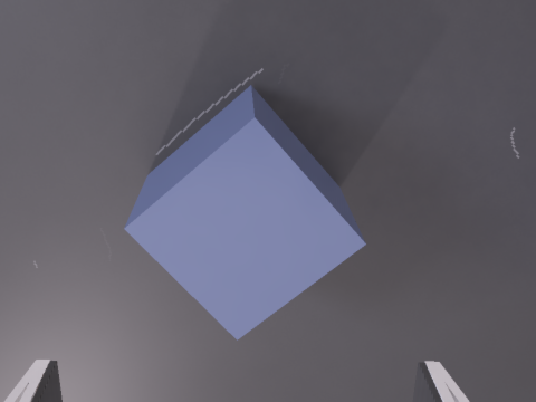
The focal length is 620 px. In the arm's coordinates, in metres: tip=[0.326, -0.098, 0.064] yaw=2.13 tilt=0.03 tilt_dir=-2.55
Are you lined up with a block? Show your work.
Block: pixel (243, 216)
Going straight down, the gripper lands at: (237, 257)
Gap right in the picture ≈ 0.002 m
Gap up in the picture ≈ 0.012 m
Picture right, in the arm's axes = (cos(yaw), sin(yaw)) = (cos(2.13), sin(2.13)) = (-0.531, 0.848)
Picture up, in the arm's axes = (-sin(yaw), cos(yaw)) = (-0.848, -0.531)
Move = gap right × picture right + gap up × picture up = 0.002 × (-0.531, 0.848) + 0.012 × (-0.848, -0.531) = (-0.011, -0.005) m
Goal = tip + move = (0.326, -0.098) + (-0.011, -0.005) = (0.315, -0.103) m
Distance to move = √((-0.011)² + (-0.005)²) = 0.012 m
Lined up (within 0.02 m)? 0.012 < 0.02, so yes
